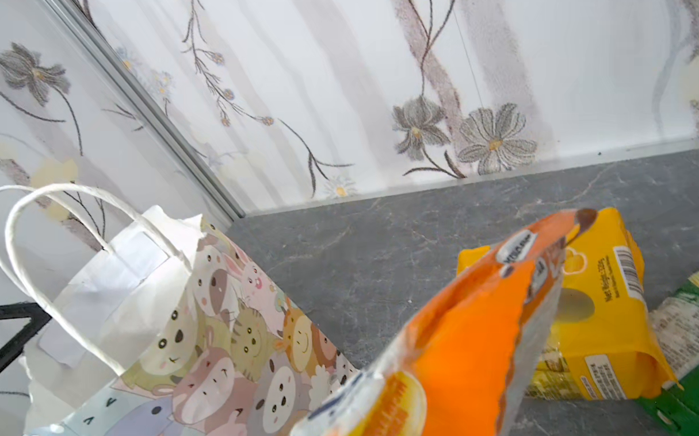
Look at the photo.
Pixel 521,425 has a depth from the camera of 0.343 m.
The estimated depth of pixel 145,327 from the camera is 0.370 m.
The direct distance between pixel 521,425 and pixel 103,107 works out to 0.818 m.
From the lens, pixel 295,231 is about 0.730 m away.
The range from the camera to pixel 495,143 is 0.586 m.
Seen from the camera, pixel 103,107 lies at a depth of 0.720 m.
Pixel 102,282 sits 0.368 m from the camera.
